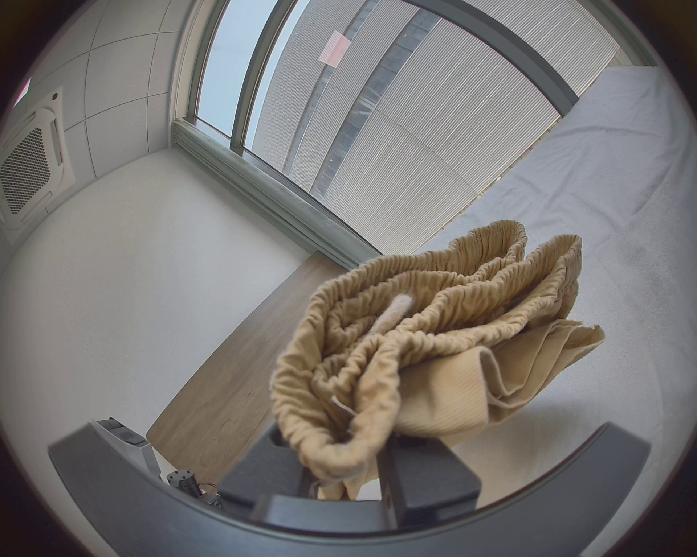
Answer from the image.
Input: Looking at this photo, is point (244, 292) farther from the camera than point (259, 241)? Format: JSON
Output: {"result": false}
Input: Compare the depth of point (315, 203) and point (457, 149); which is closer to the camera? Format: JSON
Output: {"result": "point (457, 149)"}
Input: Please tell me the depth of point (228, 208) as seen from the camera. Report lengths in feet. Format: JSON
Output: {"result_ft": 4.1}
